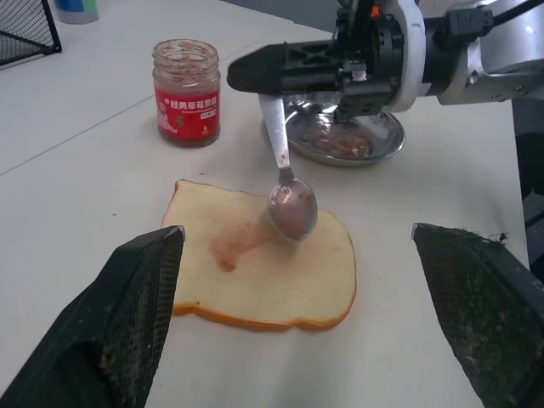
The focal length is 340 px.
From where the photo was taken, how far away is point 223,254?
0.212m

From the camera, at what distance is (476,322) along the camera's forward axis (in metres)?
0.072

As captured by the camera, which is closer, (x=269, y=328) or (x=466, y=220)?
(x=269, y=328)

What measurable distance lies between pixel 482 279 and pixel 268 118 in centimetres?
16.8

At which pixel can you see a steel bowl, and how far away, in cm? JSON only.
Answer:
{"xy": [340, 140], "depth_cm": 33.5}

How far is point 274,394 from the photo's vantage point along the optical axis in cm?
16.5

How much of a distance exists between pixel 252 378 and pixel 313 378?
0.032 m

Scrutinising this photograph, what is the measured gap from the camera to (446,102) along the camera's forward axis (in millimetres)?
215

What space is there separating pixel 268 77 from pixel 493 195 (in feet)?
0.800

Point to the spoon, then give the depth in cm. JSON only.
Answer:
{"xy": [293, 208], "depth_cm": 19.8}

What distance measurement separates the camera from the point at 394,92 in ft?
0.658

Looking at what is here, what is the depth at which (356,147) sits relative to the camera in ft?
1.077

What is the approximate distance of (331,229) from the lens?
237 mm

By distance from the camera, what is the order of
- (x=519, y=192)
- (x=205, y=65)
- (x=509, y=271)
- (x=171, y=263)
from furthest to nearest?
1. (x=519, y=192)
2. (x=205, y=65)
3. (x=171, y=263)
4. (x=509, y=271)

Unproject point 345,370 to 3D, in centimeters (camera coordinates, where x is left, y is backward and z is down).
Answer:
(-4.0, -17.8, 8.8)

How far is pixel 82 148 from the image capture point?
28.5cm

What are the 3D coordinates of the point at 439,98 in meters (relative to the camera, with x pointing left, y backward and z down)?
(-0.110, -0.216, -0.070)

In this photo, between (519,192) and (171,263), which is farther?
(519,192)

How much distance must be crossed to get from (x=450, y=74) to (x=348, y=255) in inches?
5.00
